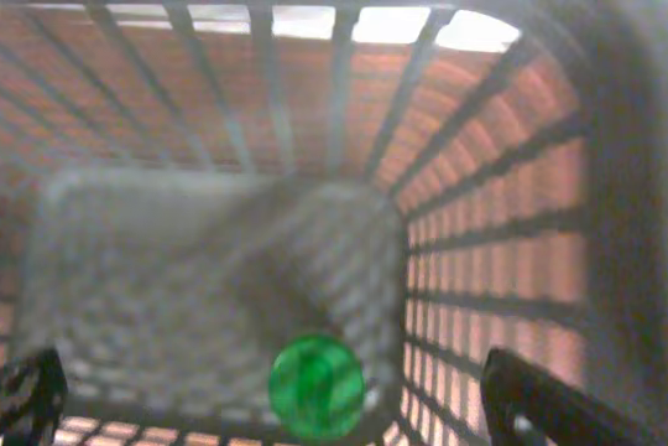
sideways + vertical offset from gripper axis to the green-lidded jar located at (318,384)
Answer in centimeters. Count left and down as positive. [-2.6, 13.5]
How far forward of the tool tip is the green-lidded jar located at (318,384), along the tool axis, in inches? 4.9
